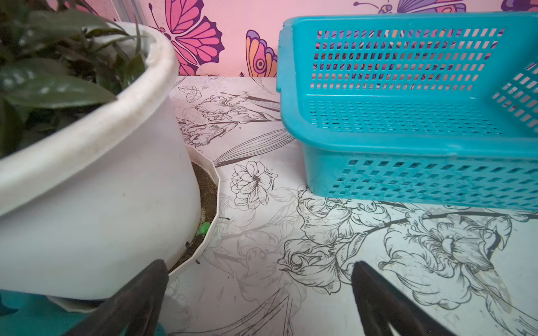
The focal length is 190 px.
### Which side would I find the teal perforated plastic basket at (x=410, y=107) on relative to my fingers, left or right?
right

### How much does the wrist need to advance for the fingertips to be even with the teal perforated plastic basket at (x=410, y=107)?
24.3 cm

